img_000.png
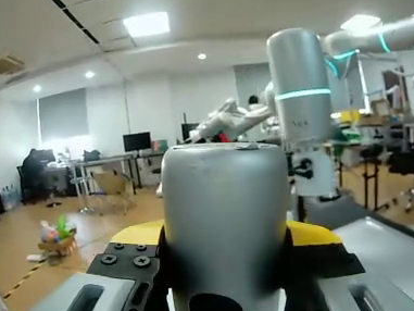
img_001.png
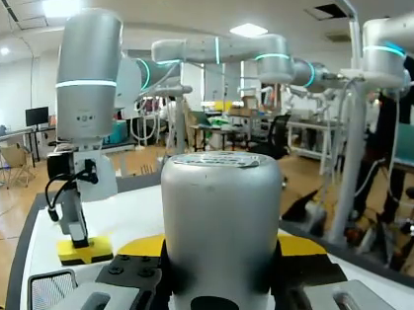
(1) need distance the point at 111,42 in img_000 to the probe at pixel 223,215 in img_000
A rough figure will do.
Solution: Approx. 3.8 m
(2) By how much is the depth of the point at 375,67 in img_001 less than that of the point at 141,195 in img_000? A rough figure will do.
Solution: 4.0 m
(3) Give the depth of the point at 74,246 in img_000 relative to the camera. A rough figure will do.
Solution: Approx. 2.2 m
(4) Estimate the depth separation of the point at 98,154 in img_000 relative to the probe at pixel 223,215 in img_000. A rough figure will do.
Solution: Approx. 4.5 m
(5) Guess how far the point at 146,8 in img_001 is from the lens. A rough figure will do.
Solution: Approx. 2.7 m
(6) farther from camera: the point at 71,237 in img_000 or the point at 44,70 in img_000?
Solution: The point at 44,70 in img_000
